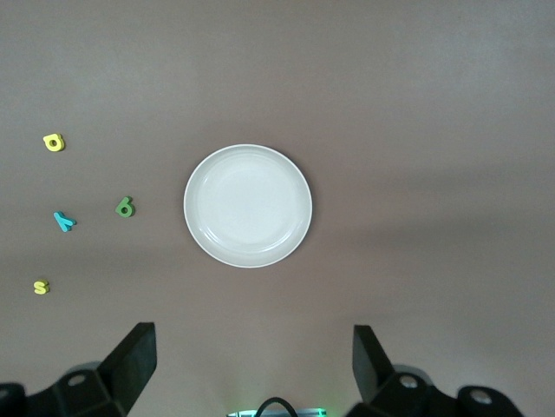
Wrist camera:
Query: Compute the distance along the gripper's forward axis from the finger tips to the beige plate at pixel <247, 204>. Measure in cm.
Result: 37.9 cm
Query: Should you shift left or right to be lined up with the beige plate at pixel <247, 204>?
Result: left
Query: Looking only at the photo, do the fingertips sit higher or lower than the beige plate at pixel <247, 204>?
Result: lower
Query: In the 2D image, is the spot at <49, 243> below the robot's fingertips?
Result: no
